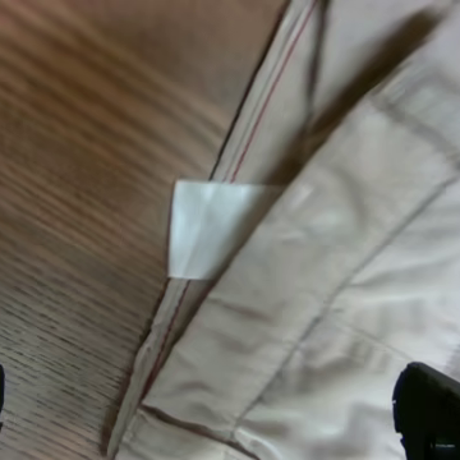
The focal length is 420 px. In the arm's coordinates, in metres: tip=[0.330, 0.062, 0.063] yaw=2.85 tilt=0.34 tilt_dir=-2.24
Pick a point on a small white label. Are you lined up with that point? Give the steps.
Small white label: pixel (206, 226)
Where the gripper would land: (176, 293)
Error right in the image ~ 0.011 m
Error up in the image ~ 0.026 m
Image right, in the arm's axes = (cos(yaw), sin(yaw)) = (cos(2.85), sin(2.85)) = (-0.958, 0.287)
Image up, in the arm's axes = (-sin(yaw), cos(yaw)) = (-0.287, -0.958)
Move = error right * image right + error up * image up = 0.011 * (-0.958, 0.287) + 0.026 * (-0.287, -0.958) = (-0.018, -0.022) m
Goal = tip + move = (0.330, 0.062) + (-0.018, -0.022) = (0.312, 0.040) m
Distance to move = sqrt((-0.018)**2 + (-0.022)**2) = 0.028 m
Lined up (within 0.02 m)? 0.028 >= 0.02, so no
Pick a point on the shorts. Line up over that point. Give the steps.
Shorts: pixel (405, 243)
Where the gripper would land: (176, 293)
Error right in the image ~ 0.094 m
Error up in the image ~ 0.019 m
Image right, in the arm's axes = (cos(yaw), sin(yaw)) = (cos(2.85), sin(2.85)) = (-0.958, 0.287)
Image up, in the arm's axes = (-sin(yaw), cos(yaw)) = (-0.287, -0.958)
Move = error right * image right + error up * image up = 0.094 * (-0.958, 0.287) + 0.019 * (-0.287, -0.958) = (-0.096, 0.009) m
Goal = tip + move = (0.330, 0.062) + (-0.096, 0.009) = (0.234, 0.071) m
Distance to move = sqrt((-0.096)**2 + 0.009**2) = 0.096 m
Lined up before moving (within 0.02 m)? 0.096 >= 0.02, so no
